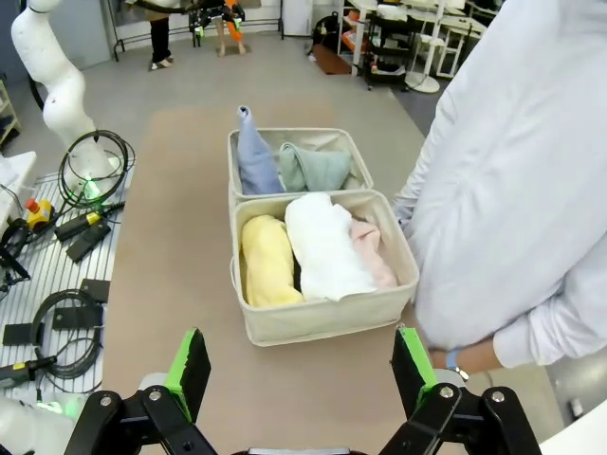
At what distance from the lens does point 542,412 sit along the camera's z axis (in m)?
1.236

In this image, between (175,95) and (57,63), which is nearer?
(57,63)

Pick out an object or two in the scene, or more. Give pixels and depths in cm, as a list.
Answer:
- roll bin (322,318): 52.0 cm

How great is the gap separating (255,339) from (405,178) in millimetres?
1863

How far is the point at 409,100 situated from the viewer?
287.3 centimetres

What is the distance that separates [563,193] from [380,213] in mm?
359

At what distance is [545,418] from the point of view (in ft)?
3.979

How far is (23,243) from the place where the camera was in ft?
2.642

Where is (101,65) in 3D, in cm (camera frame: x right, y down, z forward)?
(-252.6, -210.8, 341.6)

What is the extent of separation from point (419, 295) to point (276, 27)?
4239 millimetres

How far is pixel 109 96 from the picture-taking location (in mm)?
2884

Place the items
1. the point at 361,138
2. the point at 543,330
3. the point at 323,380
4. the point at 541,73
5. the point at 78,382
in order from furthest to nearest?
the point at 361,138
the point at 78,382
the point at 323,380
the point at 543,330
the point at 541,73

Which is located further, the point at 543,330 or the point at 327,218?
the point at 327,218

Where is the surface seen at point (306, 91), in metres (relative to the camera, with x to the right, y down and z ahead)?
(0.024, -1.251, 2.839)

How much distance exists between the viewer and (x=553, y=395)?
1.285 m

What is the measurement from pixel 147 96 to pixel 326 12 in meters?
2.344

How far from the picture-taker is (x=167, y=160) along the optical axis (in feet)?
2.874

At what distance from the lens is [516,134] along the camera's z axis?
37.1 centimetres
